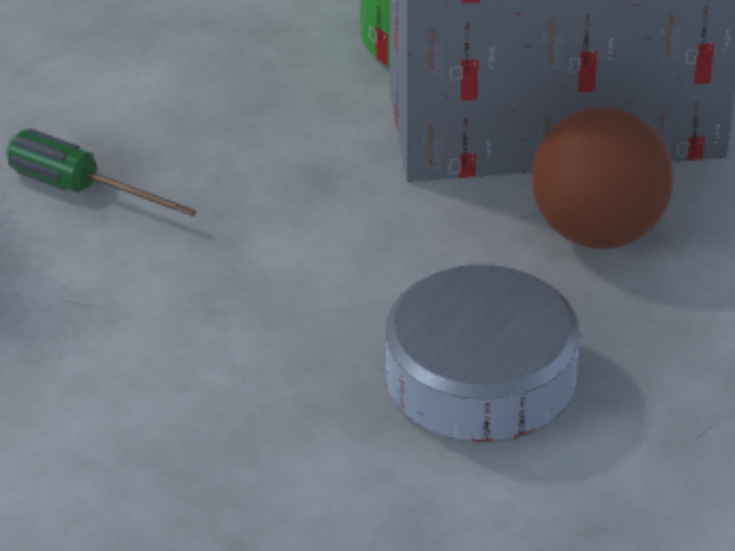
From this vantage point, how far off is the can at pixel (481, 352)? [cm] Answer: The depth is 107.3 cm.
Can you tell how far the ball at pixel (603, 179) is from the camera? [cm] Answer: 112.9 cm or so.
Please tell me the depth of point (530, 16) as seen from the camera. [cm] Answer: Approximately 115.4 cm.
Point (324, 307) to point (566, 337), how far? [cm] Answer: They're about 12.7 cm apart.
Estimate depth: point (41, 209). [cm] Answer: Depth: 120.1 cm.
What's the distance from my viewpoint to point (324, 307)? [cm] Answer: 114.7 cm or so.
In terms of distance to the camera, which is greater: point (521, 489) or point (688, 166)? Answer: The farther one is point (688, 166).
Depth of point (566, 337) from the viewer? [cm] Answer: The depth is 107.9 cm.
